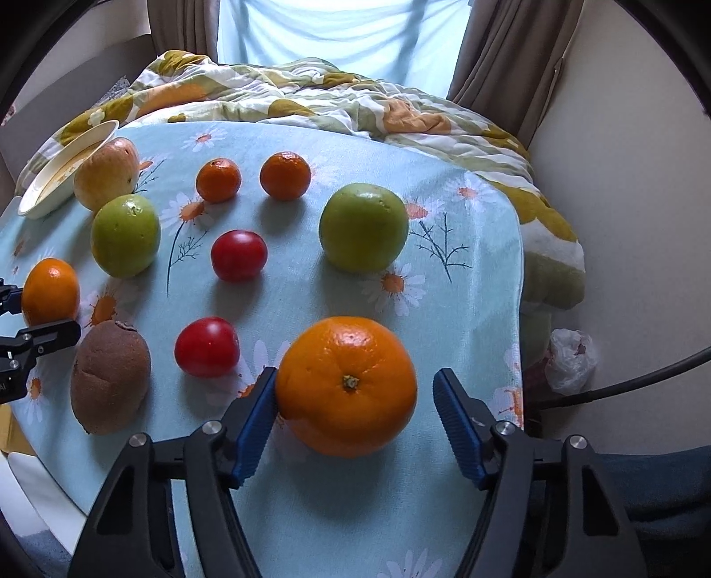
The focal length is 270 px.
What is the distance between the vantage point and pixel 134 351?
0.101 metres

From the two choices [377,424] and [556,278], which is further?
[556,278]

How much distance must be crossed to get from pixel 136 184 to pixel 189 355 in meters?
0.219

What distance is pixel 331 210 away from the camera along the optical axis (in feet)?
0.472

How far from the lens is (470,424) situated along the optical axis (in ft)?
0.246

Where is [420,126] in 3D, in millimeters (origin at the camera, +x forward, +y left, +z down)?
(653, -184, -515)

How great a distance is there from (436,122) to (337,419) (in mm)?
854

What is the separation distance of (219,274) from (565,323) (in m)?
0.791

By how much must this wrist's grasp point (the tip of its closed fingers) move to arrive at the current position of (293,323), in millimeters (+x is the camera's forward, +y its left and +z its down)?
(18, 35, -26)

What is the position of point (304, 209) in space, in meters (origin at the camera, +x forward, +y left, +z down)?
(0.191, 0.039, -0.070)

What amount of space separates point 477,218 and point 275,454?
0.228 m

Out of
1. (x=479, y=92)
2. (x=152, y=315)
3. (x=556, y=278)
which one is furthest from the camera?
(x=479, y=92)

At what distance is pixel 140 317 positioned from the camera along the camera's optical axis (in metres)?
0.132

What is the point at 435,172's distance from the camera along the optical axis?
0.242 meters

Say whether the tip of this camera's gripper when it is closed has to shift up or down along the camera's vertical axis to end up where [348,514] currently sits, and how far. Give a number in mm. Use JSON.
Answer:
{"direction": "down", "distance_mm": 64}

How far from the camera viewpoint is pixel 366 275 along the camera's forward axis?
0.555ft

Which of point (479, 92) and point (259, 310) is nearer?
point (259, 310)

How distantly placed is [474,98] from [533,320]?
111.4 cm

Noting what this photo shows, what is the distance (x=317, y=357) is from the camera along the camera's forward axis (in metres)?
0.097

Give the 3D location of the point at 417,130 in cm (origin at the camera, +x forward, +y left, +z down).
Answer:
(65.8, -17.6, -49.8)

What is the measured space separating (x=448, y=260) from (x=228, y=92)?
0.975 m

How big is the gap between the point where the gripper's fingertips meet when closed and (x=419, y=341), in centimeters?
4.5

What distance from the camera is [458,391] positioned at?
9.1 cm

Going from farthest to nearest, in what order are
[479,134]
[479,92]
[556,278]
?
[479,92], [479,134], [556,278]

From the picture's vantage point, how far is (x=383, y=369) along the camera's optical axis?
0.095 meters

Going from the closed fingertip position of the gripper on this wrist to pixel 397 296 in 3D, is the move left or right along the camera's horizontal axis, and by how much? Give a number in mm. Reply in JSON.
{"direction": "right", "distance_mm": 24}
